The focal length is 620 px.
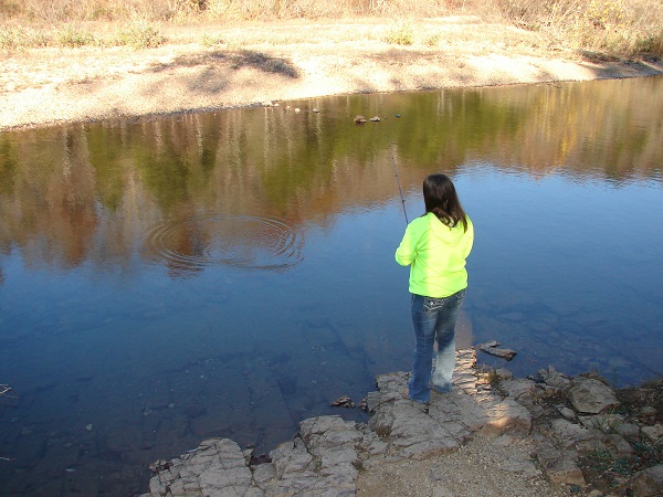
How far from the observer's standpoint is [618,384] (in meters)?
5.02

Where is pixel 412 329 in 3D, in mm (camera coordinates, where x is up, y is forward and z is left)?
(-774, 5957, -774)

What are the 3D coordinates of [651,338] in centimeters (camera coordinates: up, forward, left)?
(-83, 579, -296)

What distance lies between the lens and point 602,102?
61.6ft

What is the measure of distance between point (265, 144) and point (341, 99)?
242 inches

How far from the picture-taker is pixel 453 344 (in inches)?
176

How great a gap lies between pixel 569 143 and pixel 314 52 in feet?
35.4

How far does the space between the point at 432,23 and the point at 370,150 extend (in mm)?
19789

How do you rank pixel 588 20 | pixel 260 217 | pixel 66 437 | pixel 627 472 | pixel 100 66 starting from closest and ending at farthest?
pixel 627 472
pixel 66 437
pixel 260 217
pixel 100 66
pixel 588 20

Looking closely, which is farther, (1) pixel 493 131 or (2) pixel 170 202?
(1) pixel 493 131

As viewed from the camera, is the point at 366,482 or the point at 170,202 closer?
the point at 366,482

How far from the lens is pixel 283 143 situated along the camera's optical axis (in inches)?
531

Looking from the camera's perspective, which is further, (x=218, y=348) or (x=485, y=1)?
(x=485, y=1)

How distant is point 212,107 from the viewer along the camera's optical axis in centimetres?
1734

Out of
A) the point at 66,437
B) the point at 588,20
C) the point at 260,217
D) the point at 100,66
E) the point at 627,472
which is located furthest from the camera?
the point at 588,20

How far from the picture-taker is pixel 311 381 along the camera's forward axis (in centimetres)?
515

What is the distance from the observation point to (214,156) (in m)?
12.3

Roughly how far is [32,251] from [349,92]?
13665 mm

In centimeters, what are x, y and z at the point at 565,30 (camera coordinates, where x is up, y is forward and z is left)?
(965, 2762, -1033)

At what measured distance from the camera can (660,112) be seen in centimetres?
1719

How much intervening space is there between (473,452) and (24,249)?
21.1 feet

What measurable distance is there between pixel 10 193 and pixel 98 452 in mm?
7143

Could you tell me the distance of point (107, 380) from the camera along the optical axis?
17.1ft
